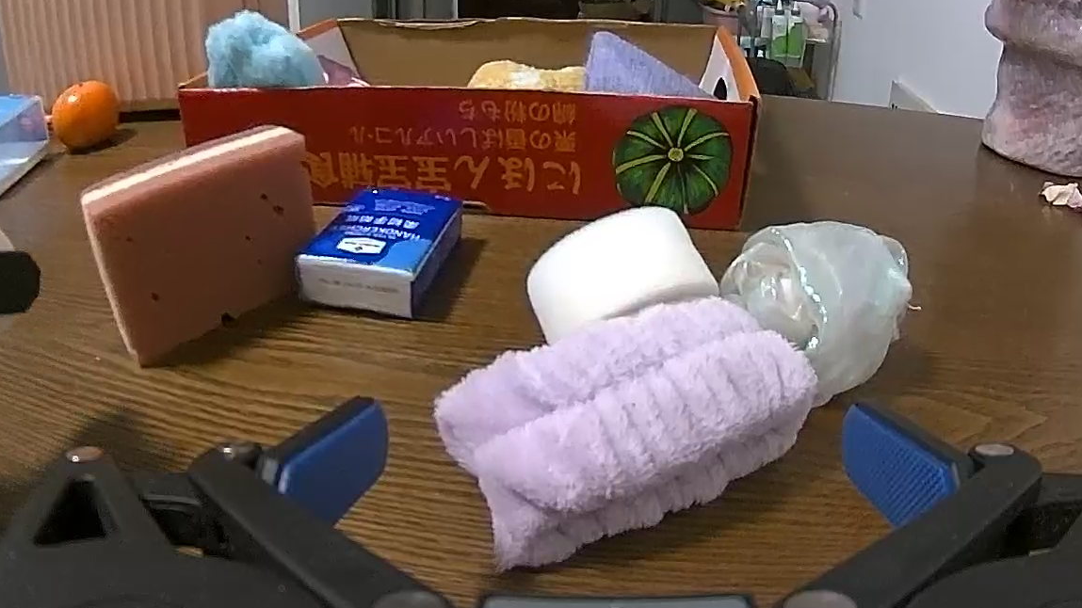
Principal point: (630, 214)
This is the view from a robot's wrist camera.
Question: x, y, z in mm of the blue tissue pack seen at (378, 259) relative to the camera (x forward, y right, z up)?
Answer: [268, -95, -8]

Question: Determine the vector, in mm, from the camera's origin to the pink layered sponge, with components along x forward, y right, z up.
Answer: [242, -165, 3]

